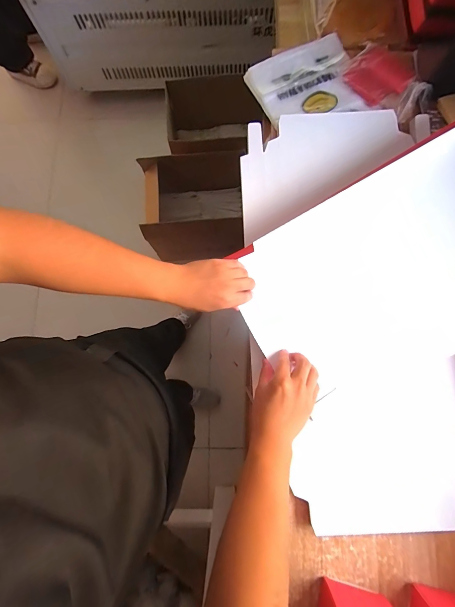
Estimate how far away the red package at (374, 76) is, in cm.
54.7
